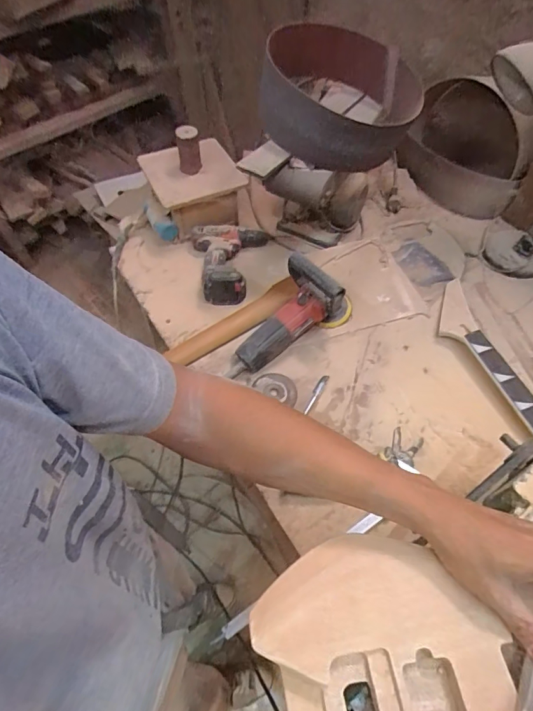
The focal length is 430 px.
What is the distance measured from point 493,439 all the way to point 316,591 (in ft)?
1.692

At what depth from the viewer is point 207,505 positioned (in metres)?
1.374

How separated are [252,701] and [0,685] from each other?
3.673ft

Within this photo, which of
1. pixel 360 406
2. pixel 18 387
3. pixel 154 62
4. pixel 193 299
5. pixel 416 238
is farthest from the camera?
pixel 154 62

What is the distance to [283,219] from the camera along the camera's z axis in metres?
1.042

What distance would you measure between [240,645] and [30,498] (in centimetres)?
109.7

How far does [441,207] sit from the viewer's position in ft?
3.598

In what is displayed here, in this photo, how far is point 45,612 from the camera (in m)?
0.267

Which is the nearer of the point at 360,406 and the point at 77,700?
the point at 77,700

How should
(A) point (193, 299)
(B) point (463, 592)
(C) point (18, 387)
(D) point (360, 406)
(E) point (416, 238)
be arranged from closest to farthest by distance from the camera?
(C) point (18, 387)
(B) point (463, 592)
(D) point (360, 406)
(A) point (193, 299)
(E) point (416, 238)

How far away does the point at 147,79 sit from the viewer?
1696 millimetres

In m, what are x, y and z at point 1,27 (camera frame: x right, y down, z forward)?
(-0.786, -0.975, 1.270)

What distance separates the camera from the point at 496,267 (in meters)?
0.980

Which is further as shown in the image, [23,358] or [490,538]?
[490,538]

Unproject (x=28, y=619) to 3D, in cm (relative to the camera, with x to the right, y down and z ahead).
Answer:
(-14.0, 15.5, 25.2)

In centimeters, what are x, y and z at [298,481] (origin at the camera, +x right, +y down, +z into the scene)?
(2.9, 11.2, 38.0)

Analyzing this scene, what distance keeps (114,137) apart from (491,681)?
2.039 m

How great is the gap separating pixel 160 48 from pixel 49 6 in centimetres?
49.7

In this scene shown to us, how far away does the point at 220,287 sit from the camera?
0.890 metres

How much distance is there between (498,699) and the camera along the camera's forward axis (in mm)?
326

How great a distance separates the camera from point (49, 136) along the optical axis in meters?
1.647

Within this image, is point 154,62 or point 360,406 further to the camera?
point 154,62

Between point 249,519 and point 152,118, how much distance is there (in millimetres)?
1622
